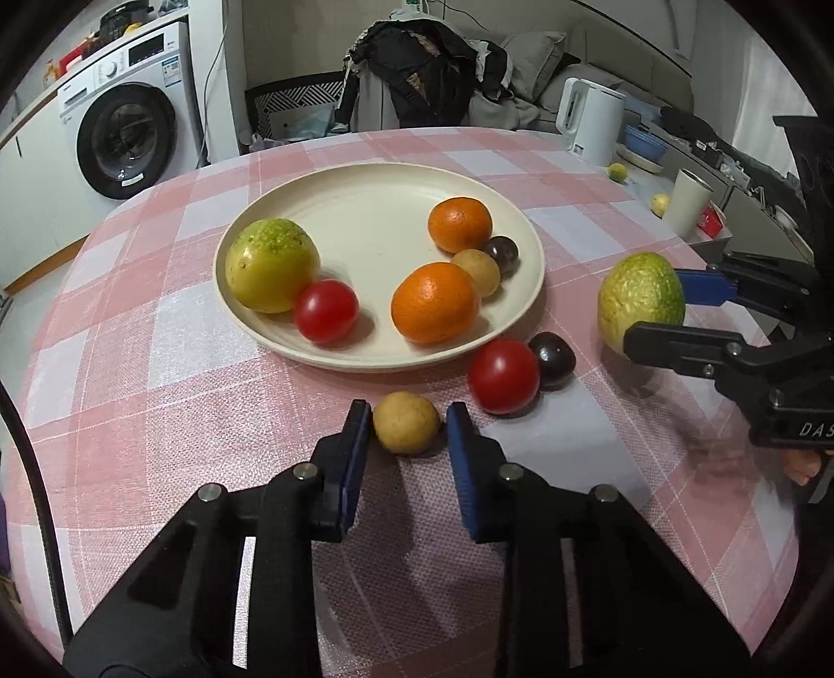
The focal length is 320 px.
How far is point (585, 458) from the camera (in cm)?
14.6
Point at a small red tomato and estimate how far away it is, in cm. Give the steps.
Position in the image: (502, 377)
Endpoints: (503, 338), (503, 414)
Size in the image = 414 − 338 = 76 px
Physical size ≈ 3.7 cm
Depth = focal length × physical size ÷ size in the image = 320 × 3.7 ÷ 76 = 15.6 cm
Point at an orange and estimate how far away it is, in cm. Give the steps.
Position in the image: (436, 304)
Endpoints: (391, 317), (475, 289)
Size in the image = √((475 − 391)² + (317 − 289)²) = 89 px
Physical size ≈ 4.6 cm
Depth = focal length × physical size ÷ size in the image = 320 × 4.6 ÷ 89 = 16.5 cm
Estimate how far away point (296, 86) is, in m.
1.380
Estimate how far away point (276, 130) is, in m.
1.555
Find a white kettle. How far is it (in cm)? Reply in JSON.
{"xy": [589, 118], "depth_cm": 71.3}
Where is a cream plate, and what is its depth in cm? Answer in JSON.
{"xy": [363, 215], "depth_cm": 27.2}
